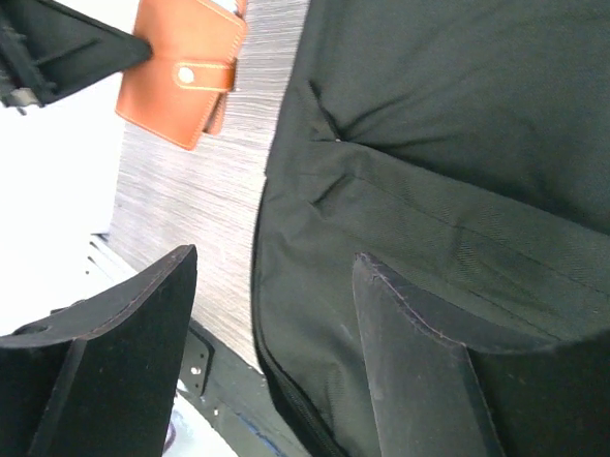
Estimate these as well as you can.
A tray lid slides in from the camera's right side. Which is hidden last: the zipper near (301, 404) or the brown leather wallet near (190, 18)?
the brown leather wallet
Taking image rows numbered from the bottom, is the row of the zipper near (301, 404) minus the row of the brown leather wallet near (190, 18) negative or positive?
negative
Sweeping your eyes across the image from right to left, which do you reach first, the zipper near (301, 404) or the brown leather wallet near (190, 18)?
the zipper
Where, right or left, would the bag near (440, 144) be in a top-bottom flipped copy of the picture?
right
